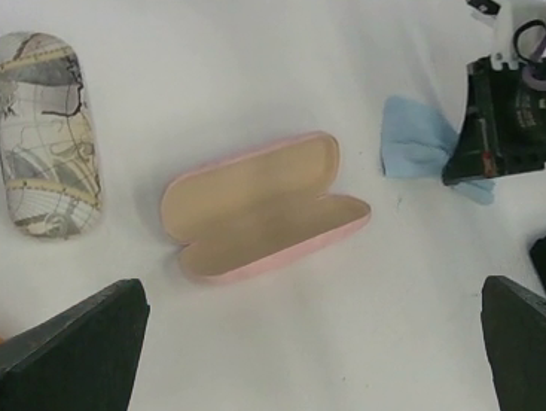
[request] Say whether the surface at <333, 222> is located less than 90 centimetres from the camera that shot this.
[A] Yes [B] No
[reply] [A]
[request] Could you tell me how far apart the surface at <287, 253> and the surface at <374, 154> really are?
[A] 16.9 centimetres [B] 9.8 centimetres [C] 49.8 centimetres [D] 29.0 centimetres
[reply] [A]
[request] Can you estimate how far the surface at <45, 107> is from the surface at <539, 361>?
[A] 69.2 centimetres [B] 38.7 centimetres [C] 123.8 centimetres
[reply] [B]
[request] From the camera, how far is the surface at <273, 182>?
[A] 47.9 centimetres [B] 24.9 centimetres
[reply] [A]
